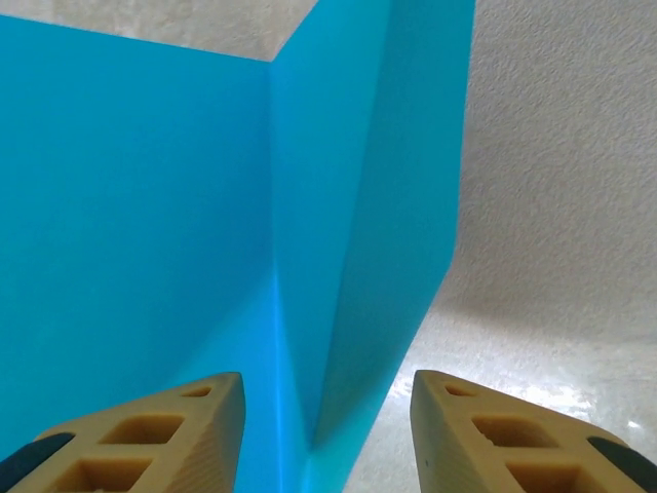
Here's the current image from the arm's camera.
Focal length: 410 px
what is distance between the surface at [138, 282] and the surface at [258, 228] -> 1.4 inches
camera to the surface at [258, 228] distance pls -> 4.6 inches
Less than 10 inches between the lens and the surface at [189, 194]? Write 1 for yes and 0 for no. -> 1
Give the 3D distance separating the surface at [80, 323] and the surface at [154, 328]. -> 0.7 inches
